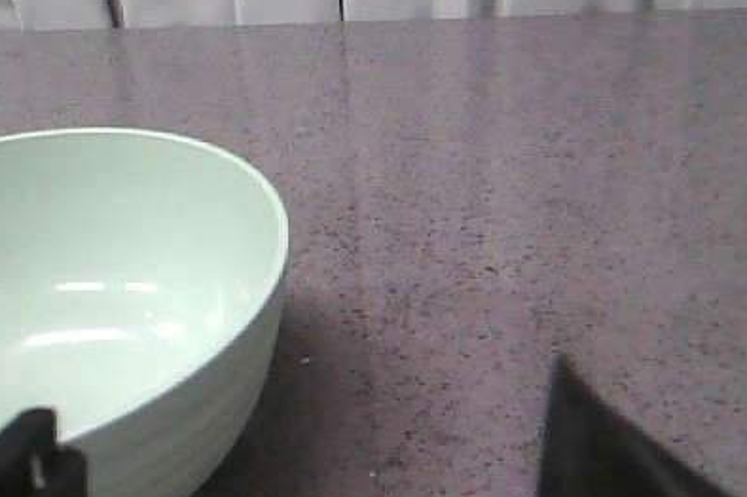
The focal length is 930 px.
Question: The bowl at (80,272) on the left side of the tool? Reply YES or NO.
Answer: YES

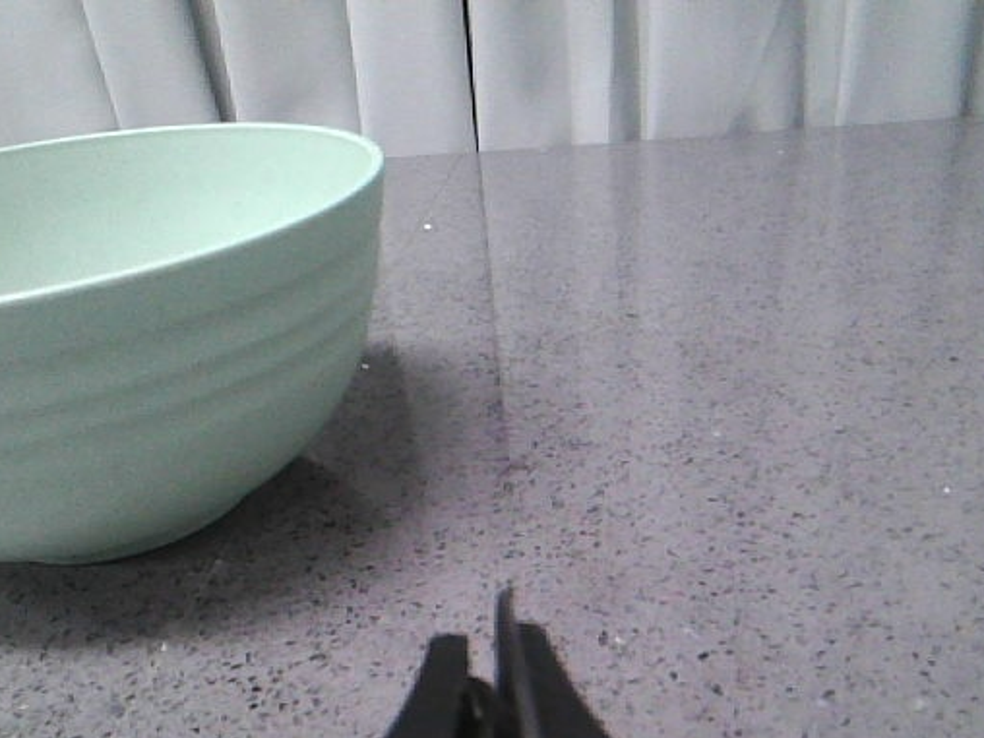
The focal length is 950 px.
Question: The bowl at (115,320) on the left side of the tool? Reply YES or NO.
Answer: YES

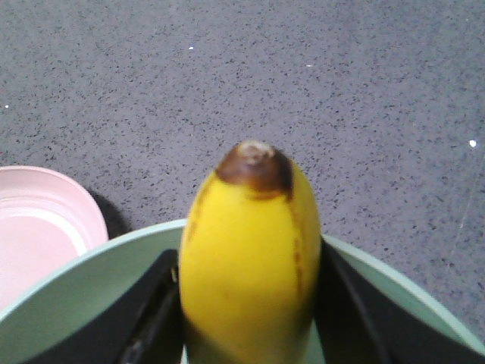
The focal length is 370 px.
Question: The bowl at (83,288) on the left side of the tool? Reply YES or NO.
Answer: YES

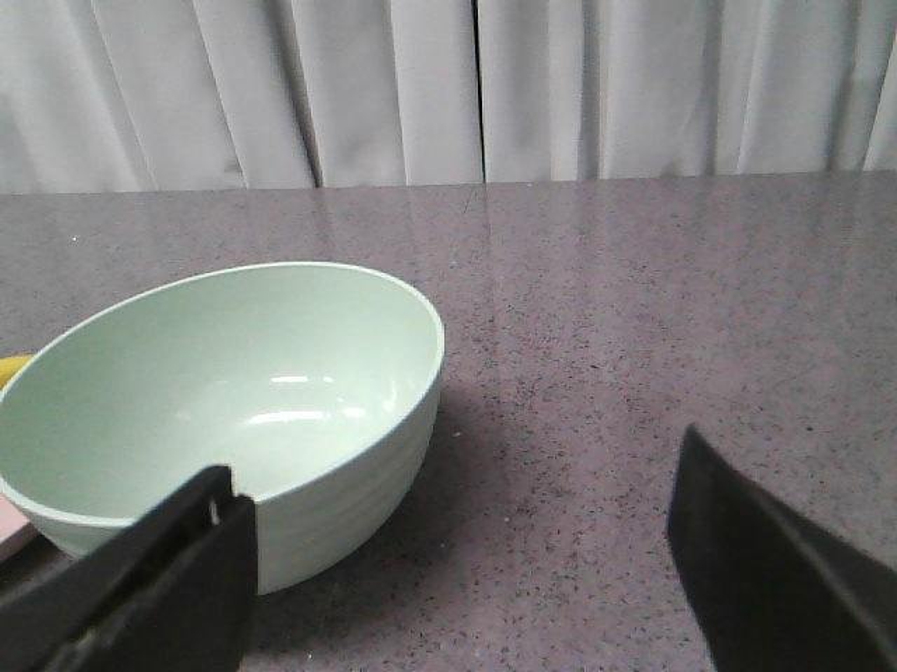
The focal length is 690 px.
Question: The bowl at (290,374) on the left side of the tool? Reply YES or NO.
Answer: YES

